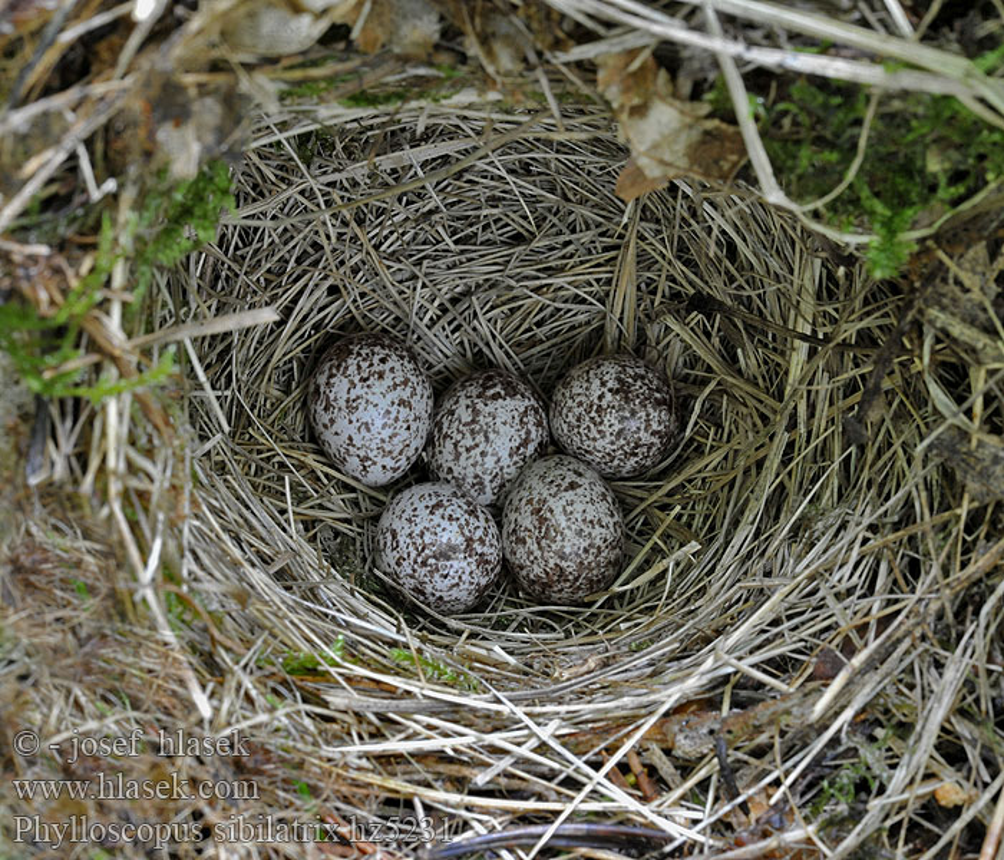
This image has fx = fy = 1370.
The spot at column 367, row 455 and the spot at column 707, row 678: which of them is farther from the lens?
The spot at column 367, row 455.
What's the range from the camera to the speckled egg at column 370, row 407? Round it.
~14 centimetres.
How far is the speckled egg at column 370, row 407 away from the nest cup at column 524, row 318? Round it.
~2 centimetres.
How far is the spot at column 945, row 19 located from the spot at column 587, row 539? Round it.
~6 centimetres.
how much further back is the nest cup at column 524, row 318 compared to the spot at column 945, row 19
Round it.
~5 centimetres.
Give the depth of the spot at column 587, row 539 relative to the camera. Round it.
~14 centimetres.
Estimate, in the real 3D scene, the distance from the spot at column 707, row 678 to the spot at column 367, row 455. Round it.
~4 centimetres.
